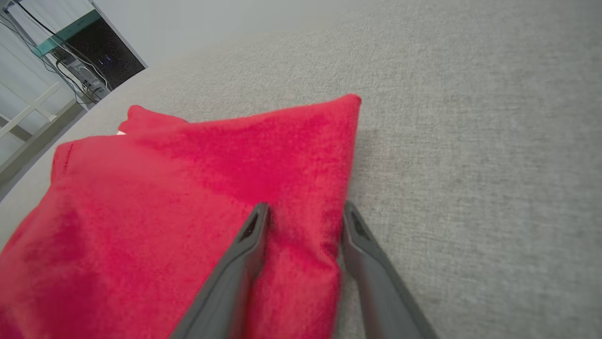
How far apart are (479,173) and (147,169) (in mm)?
172

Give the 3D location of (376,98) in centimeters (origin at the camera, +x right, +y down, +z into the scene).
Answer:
(4.3, -5.0, 13.0)

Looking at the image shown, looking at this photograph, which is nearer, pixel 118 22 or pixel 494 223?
pixel 494 223

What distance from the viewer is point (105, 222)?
12.9cm

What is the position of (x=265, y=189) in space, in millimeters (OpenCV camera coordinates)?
(-17, 1, 113)

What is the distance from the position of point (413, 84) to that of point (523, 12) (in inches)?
3.53

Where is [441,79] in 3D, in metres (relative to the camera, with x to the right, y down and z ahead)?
(0.074, -0.057, 0.120)

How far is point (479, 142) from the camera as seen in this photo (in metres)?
0.092

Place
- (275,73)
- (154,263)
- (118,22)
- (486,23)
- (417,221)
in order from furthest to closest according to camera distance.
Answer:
(118,22) → (275,73) → (486,23) → (154,263) → (417,221)

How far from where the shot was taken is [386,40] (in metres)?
0.166

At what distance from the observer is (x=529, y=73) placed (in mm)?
102

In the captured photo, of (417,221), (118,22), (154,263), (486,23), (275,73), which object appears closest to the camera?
(417,221)

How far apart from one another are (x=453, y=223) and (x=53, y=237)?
198 millimetres

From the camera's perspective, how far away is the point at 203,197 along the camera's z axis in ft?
0.405

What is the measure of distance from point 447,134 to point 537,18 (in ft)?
0.349

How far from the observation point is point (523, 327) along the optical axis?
0.060 m

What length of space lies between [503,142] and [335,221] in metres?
0.073

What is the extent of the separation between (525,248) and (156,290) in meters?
0.141

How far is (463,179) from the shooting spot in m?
0.087

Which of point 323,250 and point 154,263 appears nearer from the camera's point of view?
point 323,250

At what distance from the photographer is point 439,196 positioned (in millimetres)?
87

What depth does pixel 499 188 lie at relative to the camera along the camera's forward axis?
8.1 centimetres

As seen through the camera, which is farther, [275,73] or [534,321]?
[275,73]
